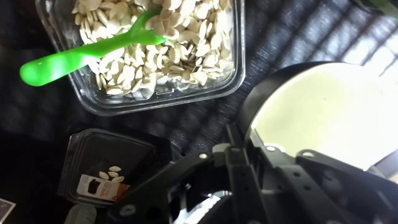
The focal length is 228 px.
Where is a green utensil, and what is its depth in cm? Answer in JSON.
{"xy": [68, 62], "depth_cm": 21.2}
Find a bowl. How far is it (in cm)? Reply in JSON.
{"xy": [317, 105], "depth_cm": 17.9}
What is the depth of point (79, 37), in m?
0.247
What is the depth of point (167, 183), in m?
0.099
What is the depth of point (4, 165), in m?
0.360
